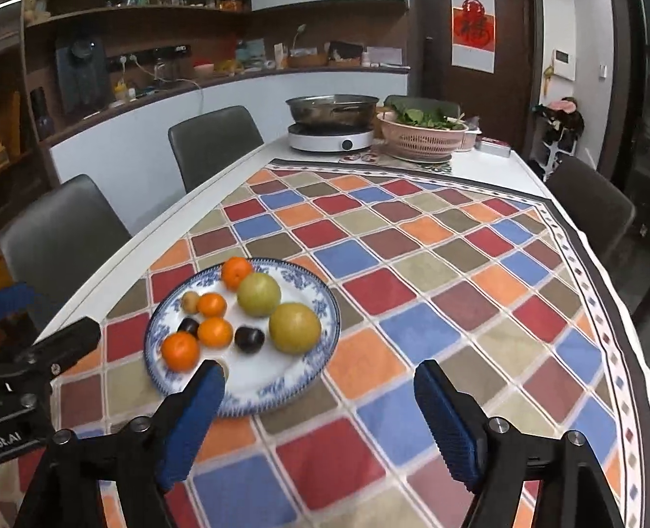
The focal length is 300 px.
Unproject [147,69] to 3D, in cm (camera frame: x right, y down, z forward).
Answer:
(-93.1, -105.7, 115.0)

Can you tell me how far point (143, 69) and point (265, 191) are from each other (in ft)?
4.347

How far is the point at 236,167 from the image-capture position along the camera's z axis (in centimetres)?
73.7

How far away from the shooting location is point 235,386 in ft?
0.826

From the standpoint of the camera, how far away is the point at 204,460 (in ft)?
0.640

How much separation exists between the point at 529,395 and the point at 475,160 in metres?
0.755

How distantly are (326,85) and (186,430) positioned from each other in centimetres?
201.4

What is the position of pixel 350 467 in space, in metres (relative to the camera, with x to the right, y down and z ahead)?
(0.020, 0.157, 0.194)

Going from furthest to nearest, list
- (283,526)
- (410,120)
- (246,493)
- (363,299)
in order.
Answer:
(410,120) > (363,299) > (246,493) > (283,526)

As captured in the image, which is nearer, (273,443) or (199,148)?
(273,443)

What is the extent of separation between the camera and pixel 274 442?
0.213m

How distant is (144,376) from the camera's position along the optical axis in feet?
0.852

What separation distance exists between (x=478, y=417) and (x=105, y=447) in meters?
0.111

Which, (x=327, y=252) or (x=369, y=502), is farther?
(x=327, y=252)

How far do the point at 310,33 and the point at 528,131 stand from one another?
1.717m

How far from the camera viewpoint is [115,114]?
30.47 inches

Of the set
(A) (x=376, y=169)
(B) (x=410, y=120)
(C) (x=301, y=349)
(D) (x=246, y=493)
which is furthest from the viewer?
(B) (x=410, y=120)

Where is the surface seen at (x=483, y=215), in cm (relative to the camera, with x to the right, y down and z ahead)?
(29.4, -9.4, 50.2)

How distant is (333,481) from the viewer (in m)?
0.185

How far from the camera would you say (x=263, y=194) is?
58.6 centimetres

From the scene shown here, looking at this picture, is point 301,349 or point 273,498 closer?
point 273,498

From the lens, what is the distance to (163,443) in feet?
0.206

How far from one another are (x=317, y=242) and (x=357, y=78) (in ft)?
5.404
